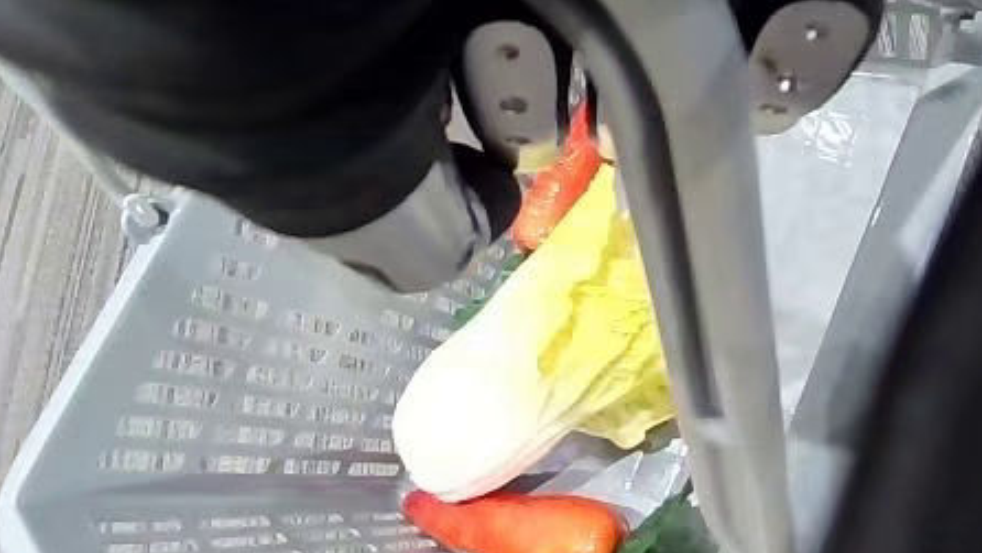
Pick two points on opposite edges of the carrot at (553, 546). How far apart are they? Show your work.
Real size: about 9.0 cm
Edge pixels: (439, 540), (617, 550)
Size in the image = sqrt((617 - 439)^2 + (550 - 540)^2) = 178 px
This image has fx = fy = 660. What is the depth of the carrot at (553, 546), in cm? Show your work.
Depth = focal length * real size / size in the image = 660 * 9.0 / 178 = 33.4 cm
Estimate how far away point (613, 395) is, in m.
0.306
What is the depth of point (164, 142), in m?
0.069
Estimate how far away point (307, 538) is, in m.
0.303
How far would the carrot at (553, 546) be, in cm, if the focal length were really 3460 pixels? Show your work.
Depth = focal length * real size / size in the image = 3460 * 9.0 / 178 = 174.9 cm
